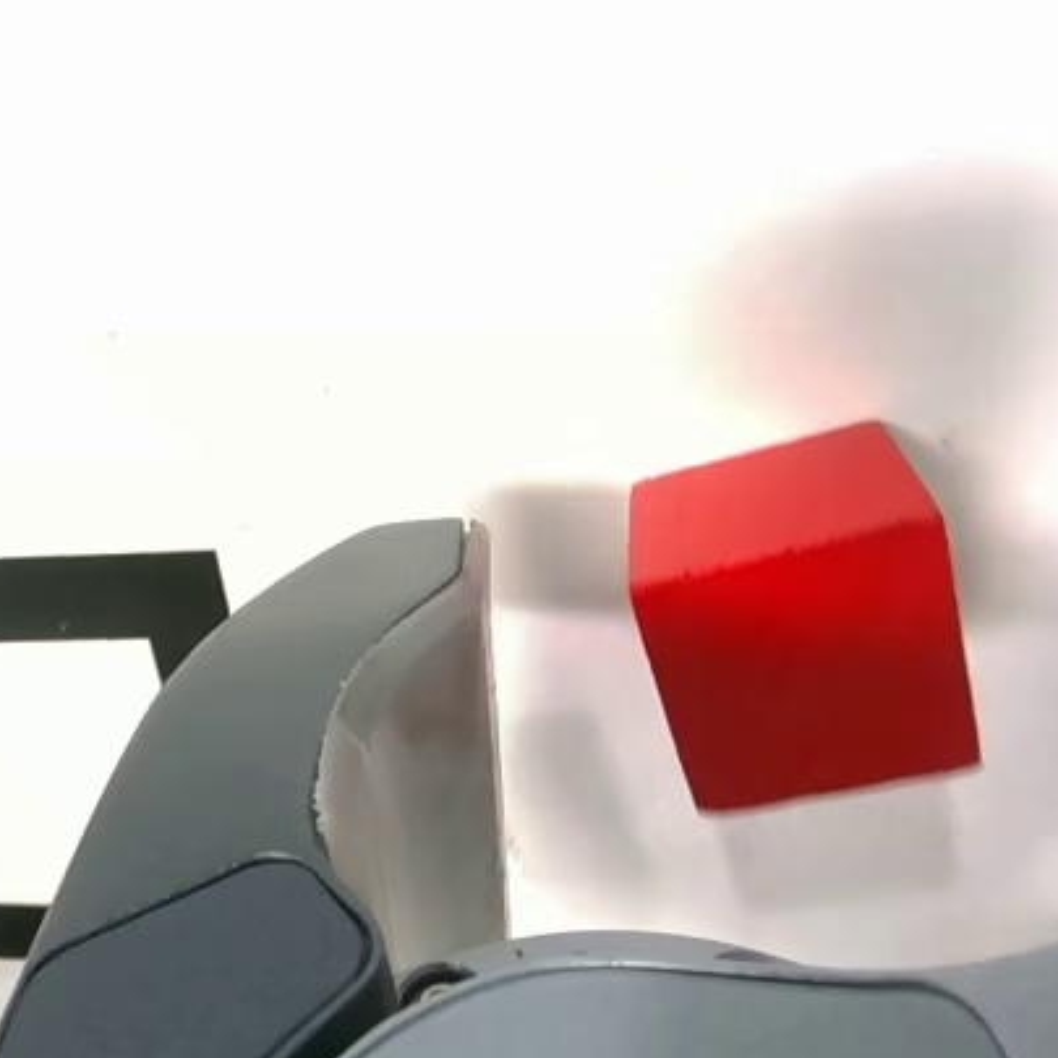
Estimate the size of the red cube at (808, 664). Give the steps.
True size: about 5.2 cm
Edges: (765, 450), (834, 791)
Size in the image = sqrt((834 - 765)^2 + (791 - 450)^2) = 348 px
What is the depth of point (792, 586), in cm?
13.2
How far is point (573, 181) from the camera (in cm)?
14.9
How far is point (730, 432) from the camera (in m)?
0.163
